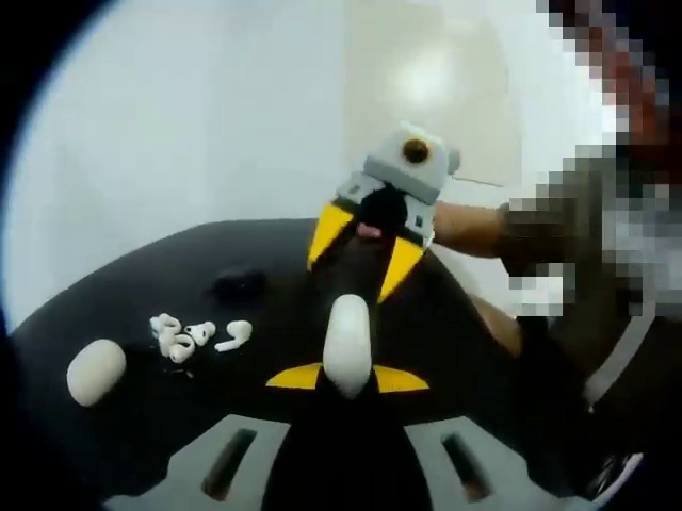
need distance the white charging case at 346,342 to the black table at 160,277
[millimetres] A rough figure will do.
302 mm
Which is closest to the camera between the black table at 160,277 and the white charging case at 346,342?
the white charging case
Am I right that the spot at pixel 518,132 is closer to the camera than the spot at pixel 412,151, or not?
no
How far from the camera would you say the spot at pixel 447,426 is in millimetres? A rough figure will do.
51 mm
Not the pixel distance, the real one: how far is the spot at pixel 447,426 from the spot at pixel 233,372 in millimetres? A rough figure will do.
119 mm
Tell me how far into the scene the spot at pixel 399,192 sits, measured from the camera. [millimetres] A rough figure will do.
198 mm
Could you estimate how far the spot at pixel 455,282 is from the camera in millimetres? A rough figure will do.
240 mm
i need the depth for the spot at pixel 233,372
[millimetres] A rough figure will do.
113 mm
